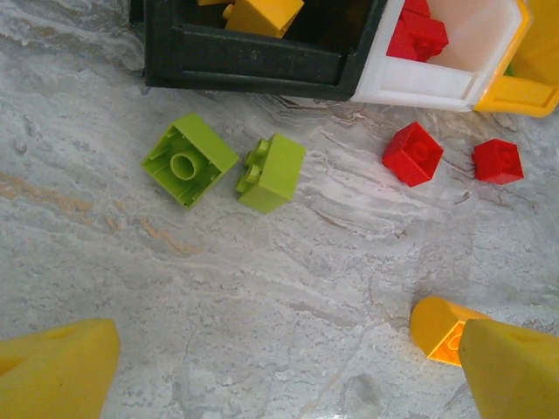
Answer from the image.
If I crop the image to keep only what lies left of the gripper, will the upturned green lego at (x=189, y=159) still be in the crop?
yes
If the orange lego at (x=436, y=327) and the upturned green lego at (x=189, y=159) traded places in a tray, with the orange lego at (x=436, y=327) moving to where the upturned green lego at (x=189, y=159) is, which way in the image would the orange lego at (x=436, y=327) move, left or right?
left
